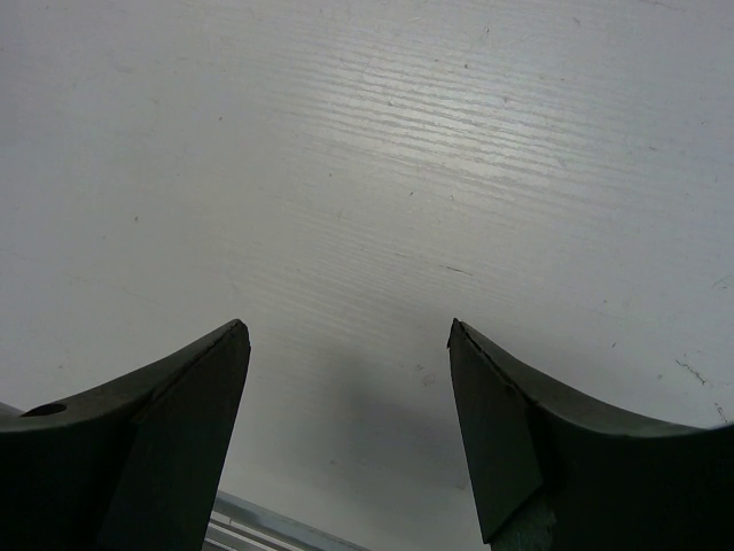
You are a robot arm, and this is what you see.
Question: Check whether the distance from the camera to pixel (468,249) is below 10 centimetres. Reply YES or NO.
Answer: NO

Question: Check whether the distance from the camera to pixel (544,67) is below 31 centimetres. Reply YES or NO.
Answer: YES

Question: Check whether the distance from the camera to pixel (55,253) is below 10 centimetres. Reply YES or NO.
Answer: NO

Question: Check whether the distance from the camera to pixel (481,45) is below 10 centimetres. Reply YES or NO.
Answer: NO

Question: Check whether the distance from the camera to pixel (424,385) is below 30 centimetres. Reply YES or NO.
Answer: YES

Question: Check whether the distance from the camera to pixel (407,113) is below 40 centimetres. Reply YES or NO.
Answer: YES

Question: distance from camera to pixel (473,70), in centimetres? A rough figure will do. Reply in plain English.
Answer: In camera coordinates, pixel (473,70) has a depth of 20 centimetres.

